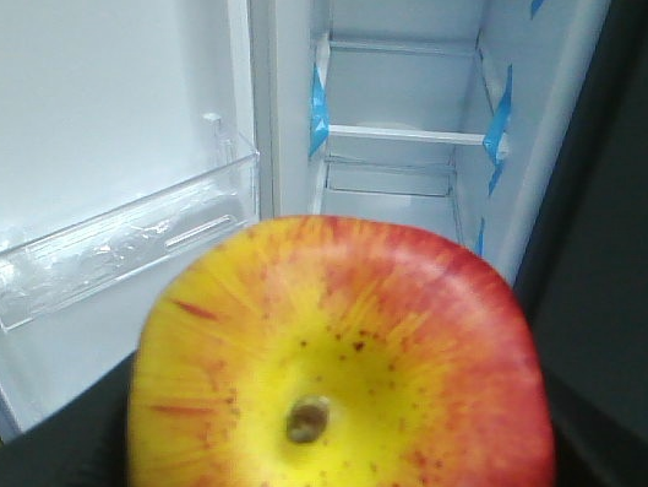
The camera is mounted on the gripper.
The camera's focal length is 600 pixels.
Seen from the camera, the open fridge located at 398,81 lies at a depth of 120.3 centimetres.
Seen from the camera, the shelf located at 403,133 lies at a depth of 90.4 centimetres.
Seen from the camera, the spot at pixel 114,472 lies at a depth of 8.4 centimetres.
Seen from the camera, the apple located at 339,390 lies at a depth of 8.5 centimetres.
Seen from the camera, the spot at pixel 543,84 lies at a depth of 75.3 centimetres.
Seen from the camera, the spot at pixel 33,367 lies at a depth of 64.8 centimetres.
